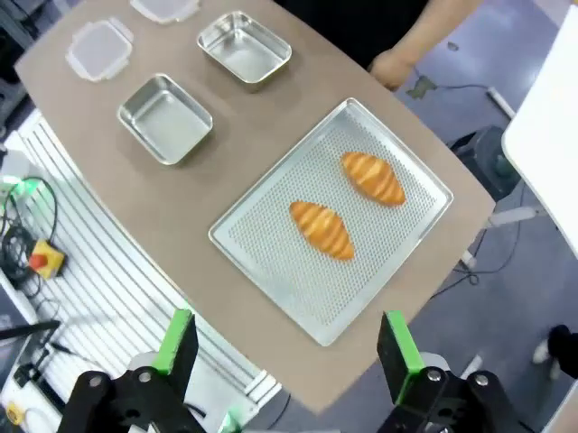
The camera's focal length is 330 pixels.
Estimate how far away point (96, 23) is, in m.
0.640
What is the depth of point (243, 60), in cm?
64.5
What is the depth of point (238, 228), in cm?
59.8
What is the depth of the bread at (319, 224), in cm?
59.3
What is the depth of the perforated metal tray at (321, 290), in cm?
63.1
